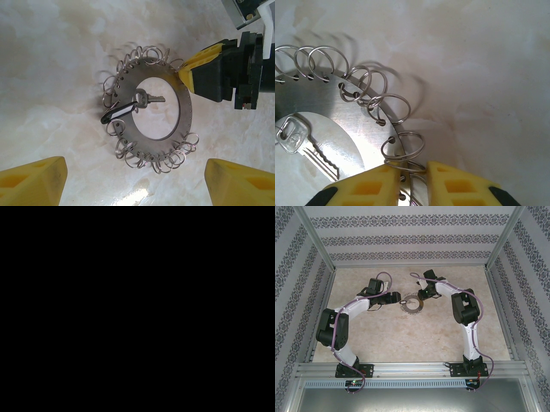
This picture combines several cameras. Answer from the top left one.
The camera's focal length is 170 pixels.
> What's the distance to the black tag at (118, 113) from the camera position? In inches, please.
About 7.2 in
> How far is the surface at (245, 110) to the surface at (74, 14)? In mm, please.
About 379 mm
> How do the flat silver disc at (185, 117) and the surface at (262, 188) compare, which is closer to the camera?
The surface at (262, 188)
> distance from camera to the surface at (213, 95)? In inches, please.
About 8.5 in
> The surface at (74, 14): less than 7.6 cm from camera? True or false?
False
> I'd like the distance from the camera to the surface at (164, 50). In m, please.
About 0.253 m
